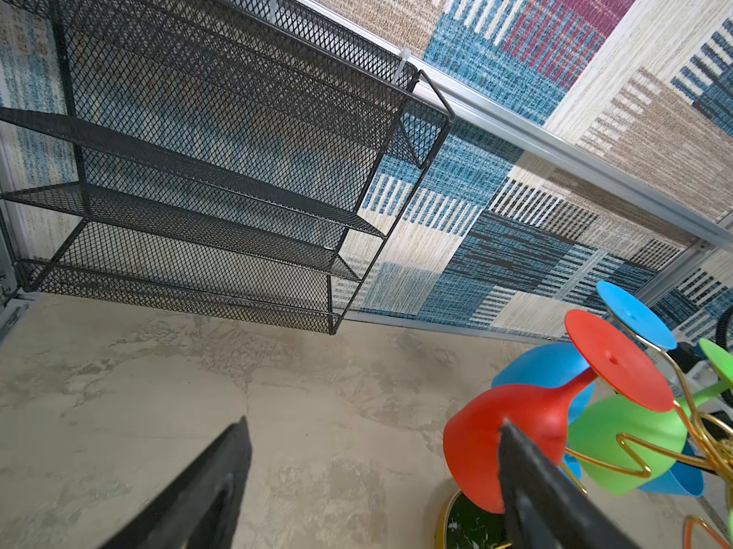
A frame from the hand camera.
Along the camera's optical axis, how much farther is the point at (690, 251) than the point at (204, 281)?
22.6 centimetres
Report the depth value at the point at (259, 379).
43.4 centimetres
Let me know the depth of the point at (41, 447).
30.7 centimetres
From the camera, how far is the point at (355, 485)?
39.0 centimetres
